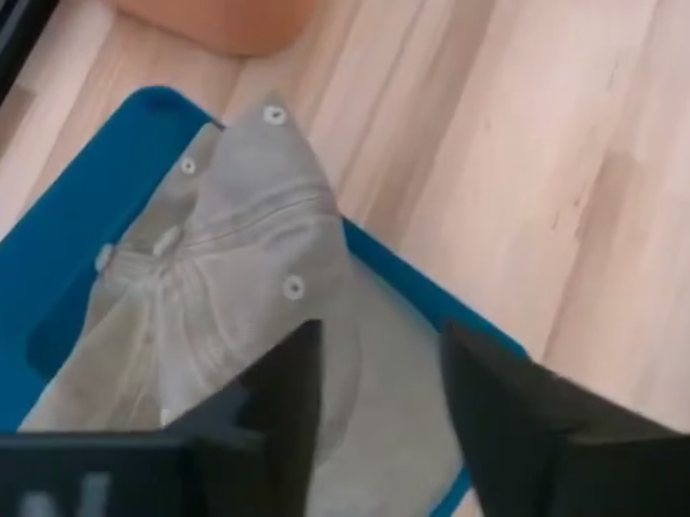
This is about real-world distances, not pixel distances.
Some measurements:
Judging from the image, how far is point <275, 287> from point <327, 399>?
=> 0.050 metres
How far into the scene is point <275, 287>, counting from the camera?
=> 0.159 metres
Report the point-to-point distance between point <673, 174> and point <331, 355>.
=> 0.300 metres
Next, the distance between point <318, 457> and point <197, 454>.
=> 0.166 metres
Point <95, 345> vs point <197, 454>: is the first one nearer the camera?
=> no
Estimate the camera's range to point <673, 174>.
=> 0.329 metres
